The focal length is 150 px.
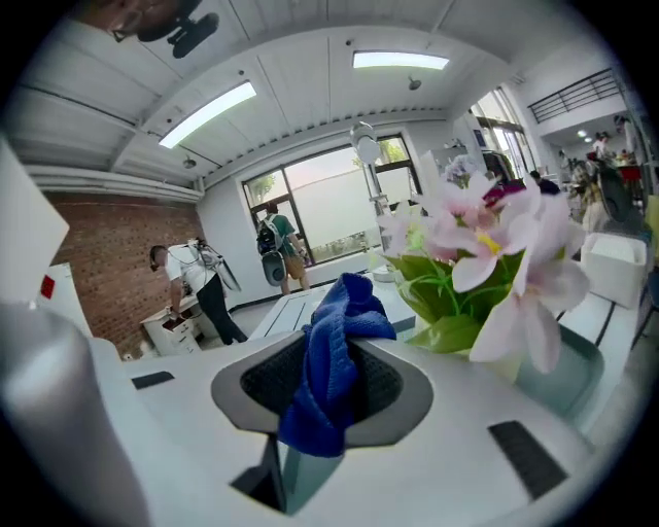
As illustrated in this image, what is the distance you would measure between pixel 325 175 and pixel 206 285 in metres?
2.78

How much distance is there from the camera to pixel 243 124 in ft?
5.52

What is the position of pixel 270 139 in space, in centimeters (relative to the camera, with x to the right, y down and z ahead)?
(-104.7, -213.3, 231.1)

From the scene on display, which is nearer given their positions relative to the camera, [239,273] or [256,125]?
[256,125]

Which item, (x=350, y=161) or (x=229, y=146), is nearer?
(x=229, y=146)

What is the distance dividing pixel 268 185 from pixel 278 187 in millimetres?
238

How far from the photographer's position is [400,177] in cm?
287.5

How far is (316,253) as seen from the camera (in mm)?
3190

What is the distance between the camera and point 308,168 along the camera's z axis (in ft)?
9.54

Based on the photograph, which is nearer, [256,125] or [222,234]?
[256,125]

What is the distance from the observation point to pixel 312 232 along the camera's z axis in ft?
10.21

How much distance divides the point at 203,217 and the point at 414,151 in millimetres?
4548

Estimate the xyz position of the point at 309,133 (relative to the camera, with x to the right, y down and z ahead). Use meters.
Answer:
(-0.346, -2.262, 2.374)

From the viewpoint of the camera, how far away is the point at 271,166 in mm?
2765

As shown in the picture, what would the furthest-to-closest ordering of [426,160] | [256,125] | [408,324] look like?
[426,160]
[256,125]
[408,324]

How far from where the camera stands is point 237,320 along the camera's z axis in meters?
2.51

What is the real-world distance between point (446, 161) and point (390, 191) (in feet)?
3.97

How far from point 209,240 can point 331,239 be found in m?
2.60

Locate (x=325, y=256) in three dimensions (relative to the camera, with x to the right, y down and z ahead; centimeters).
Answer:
(-5.5, -2.3, 321.0)

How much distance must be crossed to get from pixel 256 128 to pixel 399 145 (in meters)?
2.76

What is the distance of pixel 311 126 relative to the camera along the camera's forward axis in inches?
90.06

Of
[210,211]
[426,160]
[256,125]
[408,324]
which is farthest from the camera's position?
[210,211]

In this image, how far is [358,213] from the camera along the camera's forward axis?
3.04m
